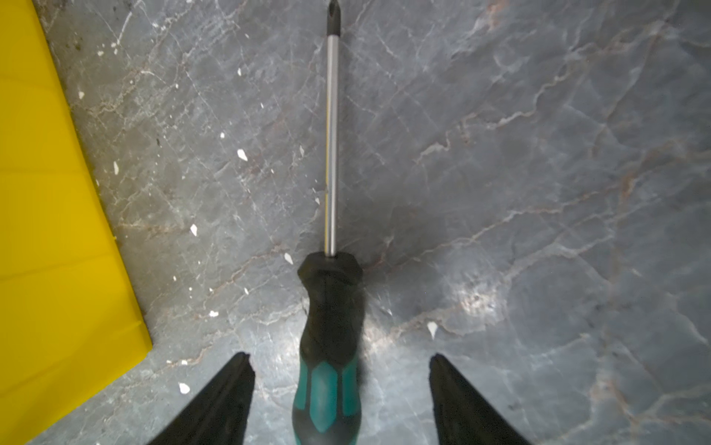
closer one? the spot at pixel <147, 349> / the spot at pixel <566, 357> The spot at pixel <566, 357>
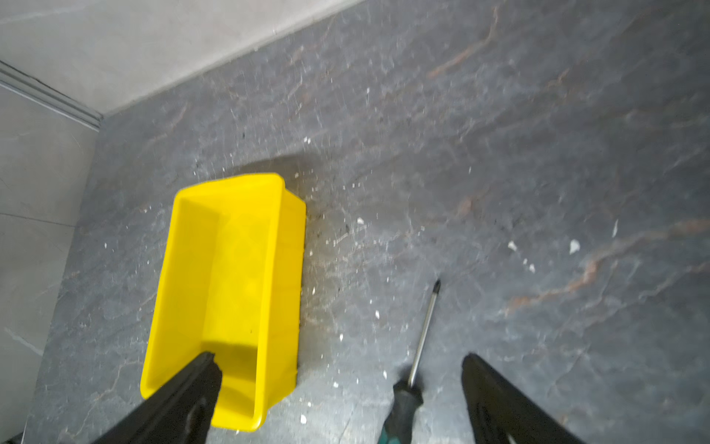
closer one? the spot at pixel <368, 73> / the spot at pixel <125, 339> The spot at pixel <368, 73>
